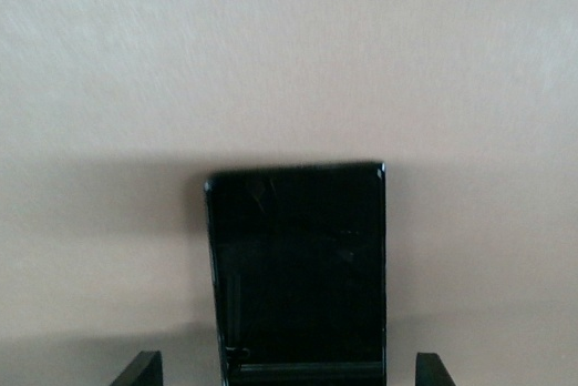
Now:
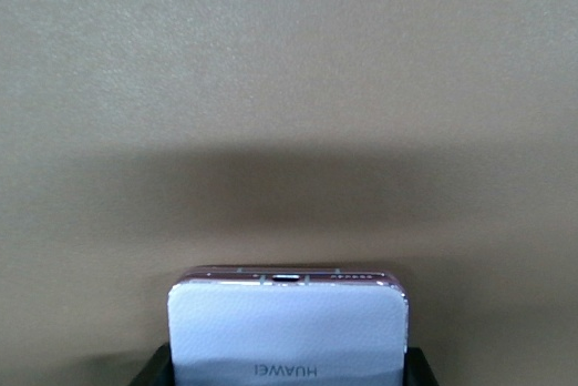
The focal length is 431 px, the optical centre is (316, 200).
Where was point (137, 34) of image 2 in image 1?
out of view
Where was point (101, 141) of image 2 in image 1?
out of view
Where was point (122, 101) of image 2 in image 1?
[20, 44]
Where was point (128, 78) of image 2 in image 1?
[29, 23]
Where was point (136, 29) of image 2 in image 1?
out of view
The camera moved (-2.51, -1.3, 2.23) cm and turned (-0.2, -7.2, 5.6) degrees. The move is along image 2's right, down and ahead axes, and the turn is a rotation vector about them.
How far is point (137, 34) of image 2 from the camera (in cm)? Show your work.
In image 1: out of view, so can't triangulate
Estimated depth ≈ 12.8 cm
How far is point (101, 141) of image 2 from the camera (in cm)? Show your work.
In image 1: out of view, so can't triangulate
Estimated depth ≈ 13.3 cm
